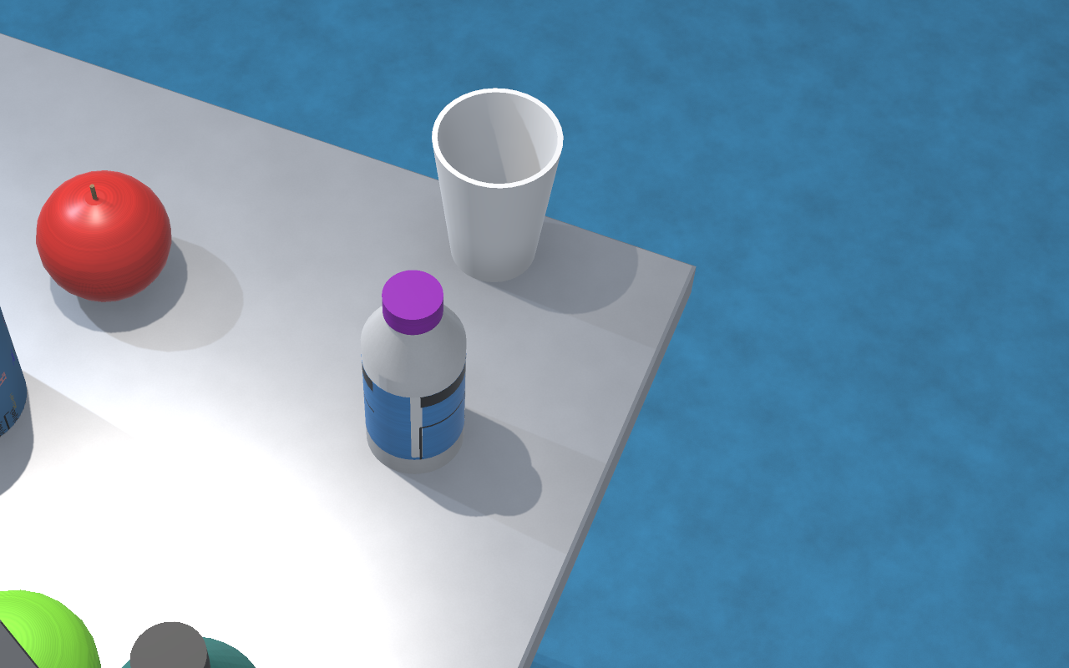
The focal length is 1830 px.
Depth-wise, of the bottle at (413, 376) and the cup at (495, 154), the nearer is the bottle.
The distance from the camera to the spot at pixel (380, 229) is 107.4 cm.
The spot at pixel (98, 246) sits 98.5 cm from the camera.
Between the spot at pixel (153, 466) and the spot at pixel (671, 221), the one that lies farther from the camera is the spot at pixel (671, 221).
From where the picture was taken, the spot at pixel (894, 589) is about 193.8 cm away.
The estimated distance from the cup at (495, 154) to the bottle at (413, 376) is 18.7 cm.
